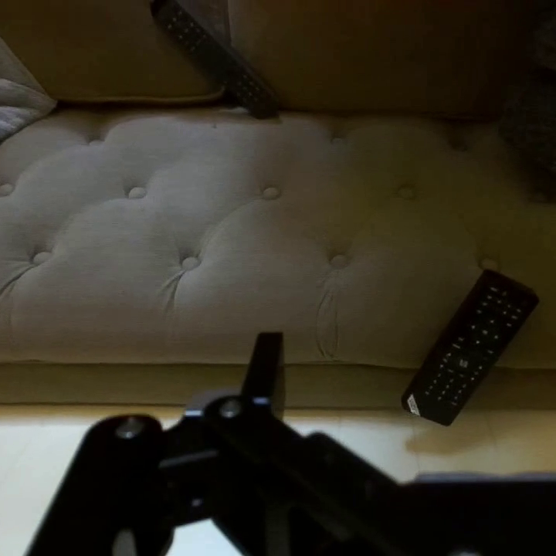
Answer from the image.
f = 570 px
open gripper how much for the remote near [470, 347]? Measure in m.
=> Looks like 0.058 meters.
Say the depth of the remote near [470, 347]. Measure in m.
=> The depth is 0.524 meters.
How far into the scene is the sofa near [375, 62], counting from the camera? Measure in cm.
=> Approximately 70.0 centimeters.
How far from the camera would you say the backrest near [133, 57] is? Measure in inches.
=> 27.9 inches or so.
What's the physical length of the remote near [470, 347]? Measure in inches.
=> I'd say 6.3 inches.
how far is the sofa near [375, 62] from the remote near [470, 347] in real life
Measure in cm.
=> It comes to 38.2 centimeters.
